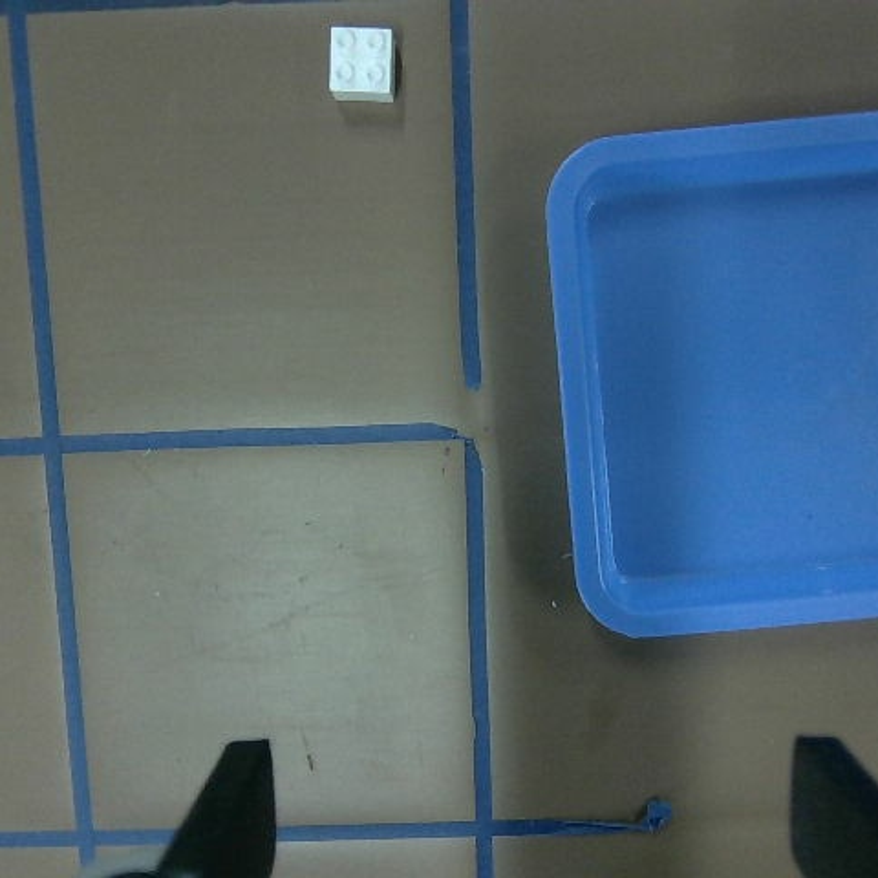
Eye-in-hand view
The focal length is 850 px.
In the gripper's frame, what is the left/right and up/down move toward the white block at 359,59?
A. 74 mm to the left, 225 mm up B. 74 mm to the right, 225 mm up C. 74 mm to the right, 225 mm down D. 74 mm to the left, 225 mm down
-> A
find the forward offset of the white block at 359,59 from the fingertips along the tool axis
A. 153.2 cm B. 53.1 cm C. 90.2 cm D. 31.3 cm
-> D
